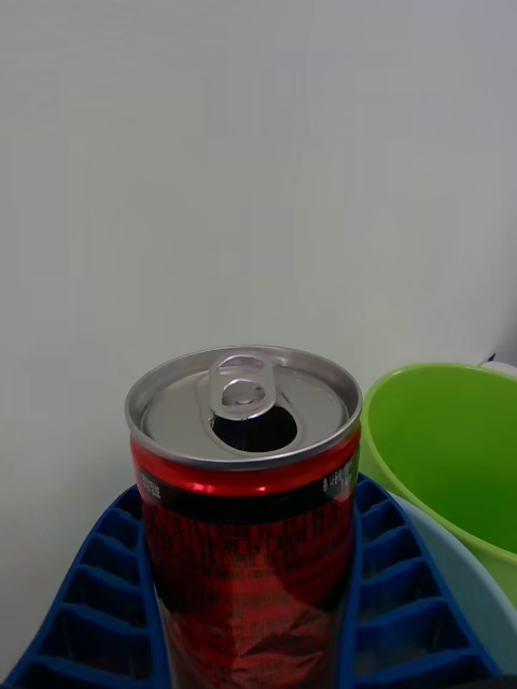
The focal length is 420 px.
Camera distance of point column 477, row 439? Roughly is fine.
34 centimetres
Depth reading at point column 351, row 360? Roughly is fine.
41 centimetres
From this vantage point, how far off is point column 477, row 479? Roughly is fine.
34 centimetres
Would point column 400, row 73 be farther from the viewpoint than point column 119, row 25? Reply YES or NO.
YES
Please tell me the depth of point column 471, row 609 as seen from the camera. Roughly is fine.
18 centimetres
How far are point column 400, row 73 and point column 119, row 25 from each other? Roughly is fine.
20 centimetres
